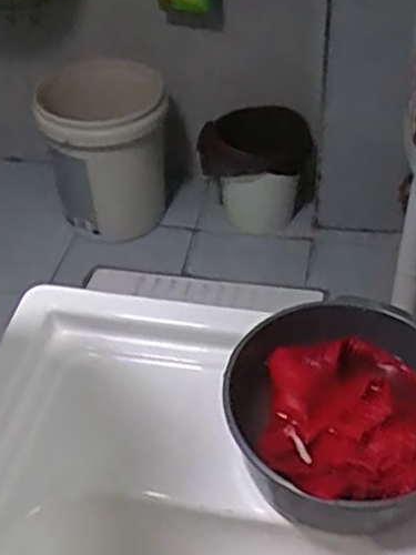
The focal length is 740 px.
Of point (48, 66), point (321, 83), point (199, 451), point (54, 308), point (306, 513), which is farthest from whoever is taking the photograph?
point (48, 66)

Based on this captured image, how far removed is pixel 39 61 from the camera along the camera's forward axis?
5.856 ft

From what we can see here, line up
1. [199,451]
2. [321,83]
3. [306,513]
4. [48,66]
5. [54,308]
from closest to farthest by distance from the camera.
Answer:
[306,513], [199,451], [54,308], [321,83], [48,66]

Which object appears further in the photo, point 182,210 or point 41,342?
point 182,210

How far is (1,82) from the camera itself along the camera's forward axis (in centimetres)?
186.6

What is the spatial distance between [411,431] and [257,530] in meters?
0.127

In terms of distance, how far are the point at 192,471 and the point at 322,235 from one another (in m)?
1.378

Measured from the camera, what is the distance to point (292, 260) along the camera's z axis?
72.55 inches

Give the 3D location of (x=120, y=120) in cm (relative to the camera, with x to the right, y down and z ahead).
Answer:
(-20.1, -36.0, 166.8)

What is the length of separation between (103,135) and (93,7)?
0.301 meters

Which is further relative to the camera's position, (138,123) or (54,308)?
(138,123)

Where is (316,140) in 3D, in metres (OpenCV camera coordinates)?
(0.260, -0.327, 1.740)

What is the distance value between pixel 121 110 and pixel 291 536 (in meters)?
1.333

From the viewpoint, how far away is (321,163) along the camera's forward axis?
1.771m

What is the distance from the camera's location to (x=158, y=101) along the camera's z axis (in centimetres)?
165.2

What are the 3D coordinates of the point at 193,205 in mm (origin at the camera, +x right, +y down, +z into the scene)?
(-37, -185, 1890)

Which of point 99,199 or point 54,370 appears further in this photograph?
point 99,199

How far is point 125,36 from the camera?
164.2 centimetres

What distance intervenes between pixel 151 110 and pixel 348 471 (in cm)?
129.8

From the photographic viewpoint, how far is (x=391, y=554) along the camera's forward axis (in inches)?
19.65

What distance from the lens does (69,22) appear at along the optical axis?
5.582ft

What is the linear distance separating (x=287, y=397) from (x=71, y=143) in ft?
4.009

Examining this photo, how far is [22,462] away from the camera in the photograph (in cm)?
57.1
